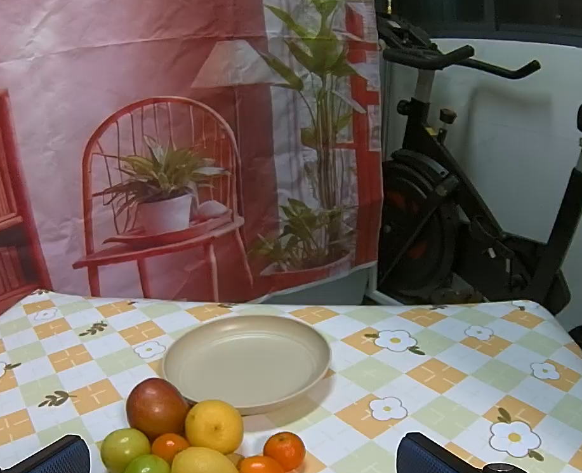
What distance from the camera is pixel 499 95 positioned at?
147.9 cm

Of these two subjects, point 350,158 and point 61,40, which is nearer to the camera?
point 61,40

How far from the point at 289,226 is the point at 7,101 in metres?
0.830

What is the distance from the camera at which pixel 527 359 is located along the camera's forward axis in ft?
1.763

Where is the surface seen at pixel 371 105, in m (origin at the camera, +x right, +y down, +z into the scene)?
(0.253, -0.414, 1.428)

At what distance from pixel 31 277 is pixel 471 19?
1733 mm

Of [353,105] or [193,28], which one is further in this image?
[353,105]

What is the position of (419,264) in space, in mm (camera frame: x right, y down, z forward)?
(436, 84, 1574)

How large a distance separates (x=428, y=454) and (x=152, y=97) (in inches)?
42.31

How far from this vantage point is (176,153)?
44.12 inches

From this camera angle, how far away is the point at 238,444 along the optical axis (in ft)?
1.285

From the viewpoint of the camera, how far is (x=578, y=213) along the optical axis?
42.08 inches

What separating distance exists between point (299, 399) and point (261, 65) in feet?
3.102

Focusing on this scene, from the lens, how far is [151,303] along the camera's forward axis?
73.7 cm

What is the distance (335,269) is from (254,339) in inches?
36.45

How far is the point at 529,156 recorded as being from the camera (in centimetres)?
142.6

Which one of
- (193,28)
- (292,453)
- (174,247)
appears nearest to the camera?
(292,453)

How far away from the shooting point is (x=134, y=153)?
1056 millimetres

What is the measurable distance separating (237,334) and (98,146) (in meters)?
0.632

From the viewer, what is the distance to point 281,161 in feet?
4.277

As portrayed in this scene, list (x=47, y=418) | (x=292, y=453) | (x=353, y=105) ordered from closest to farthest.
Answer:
(x=292, y=453)
(x=47, y=418)
(x=353, y=105)

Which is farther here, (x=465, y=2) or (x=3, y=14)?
(x=465, y=2)

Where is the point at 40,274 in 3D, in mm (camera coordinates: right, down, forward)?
(-569, 70, 977)
